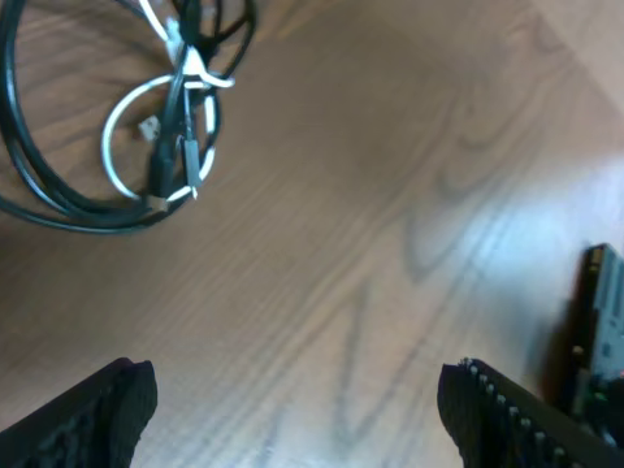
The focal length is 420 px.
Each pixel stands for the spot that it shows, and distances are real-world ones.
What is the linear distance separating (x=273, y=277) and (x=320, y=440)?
10.2 cm

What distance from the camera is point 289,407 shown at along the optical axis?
249 mm

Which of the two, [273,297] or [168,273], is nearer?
[168,273]

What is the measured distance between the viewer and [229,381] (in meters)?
0.24

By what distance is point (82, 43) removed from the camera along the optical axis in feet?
0.86

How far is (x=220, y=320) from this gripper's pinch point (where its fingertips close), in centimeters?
16.0

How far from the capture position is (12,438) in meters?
0.06

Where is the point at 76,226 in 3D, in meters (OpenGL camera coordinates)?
(-0.126, 0.004, -0.221)

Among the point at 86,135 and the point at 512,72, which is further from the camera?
the point at 512,72

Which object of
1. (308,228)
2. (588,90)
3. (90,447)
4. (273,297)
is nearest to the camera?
(90,447)

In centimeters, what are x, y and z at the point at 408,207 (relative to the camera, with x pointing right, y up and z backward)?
(8.2, 2.3, -36.2)

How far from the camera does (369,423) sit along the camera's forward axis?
0.27m

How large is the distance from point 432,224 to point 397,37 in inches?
8.35

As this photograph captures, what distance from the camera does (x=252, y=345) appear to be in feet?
0.82

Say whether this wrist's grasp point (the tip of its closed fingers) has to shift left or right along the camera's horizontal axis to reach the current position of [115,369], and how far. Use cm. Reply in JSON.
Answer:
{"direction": "left", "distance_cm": 3.8}

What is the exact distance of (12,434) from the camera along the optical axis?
6.1cm

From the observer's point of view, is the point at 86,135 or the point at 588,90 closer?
the point at 86,135

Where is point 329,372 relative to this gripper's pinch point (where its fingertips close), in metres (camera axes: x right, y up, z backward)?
(0.015, -0.055, -0.176)

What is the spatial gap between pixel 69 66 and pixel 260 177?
13.6 cm

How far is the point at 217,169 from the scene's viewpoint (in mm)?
280

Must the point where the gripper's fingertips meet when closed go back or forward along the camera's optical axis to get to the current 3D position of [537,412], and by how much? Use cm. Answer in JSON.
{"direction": "back", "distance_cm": 2.4}

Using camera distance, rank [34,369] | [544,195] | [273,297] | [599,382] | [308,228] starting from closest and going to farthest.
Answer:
[34,369], [273,297], [308,228], [599,382], [544,195]

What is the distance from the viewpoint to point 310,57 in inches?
14.35

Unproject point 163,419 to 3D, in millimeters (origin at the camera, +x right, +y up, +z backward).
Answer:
(-76, -95, -213)

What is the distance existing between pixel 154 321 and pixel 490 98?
450 millimetres

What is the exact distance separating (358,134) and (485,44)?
0.975 ft

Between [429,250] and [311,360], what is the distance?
149 mm
